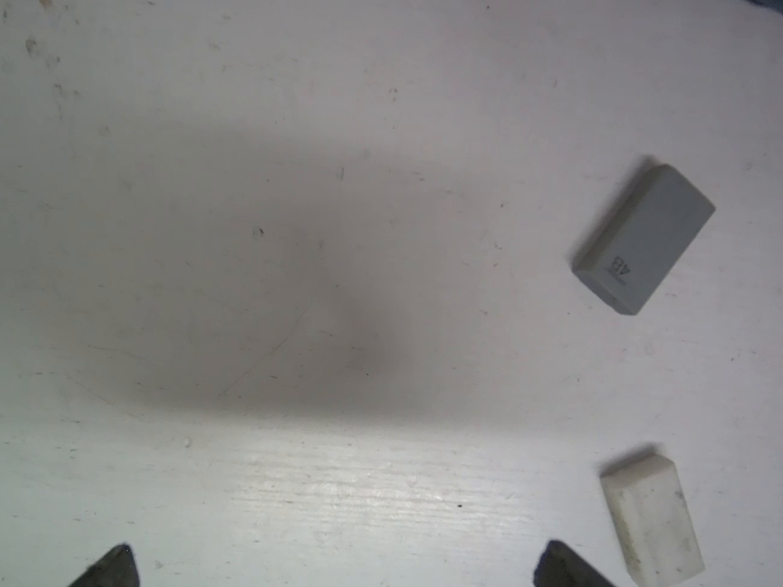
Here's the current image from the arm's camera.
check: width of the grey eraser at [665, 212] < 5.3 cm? yes
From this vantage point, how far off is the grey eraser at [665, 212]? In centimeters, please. 14.0 cm
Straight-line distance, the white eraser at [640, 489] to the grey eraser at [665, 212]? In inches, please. 3.7 in
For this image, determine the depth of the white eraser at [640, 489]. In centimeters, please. 15.1 cm
